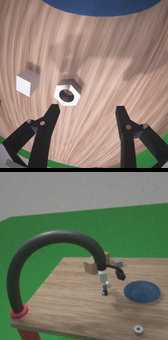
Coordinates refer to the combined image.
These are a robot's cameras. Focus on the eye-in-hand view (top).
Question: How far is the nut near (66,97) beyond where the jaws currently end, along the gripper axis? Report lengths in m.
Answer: approx. 0.035m

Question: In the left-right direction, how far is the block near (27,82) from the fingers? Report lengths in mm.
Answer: left by 78mm

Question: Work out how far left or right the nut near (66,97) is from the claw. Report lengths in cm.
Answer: left by 3.4cm

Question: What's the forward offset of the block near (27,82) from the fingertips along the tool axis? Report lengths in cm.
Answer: approx. 1.8cm

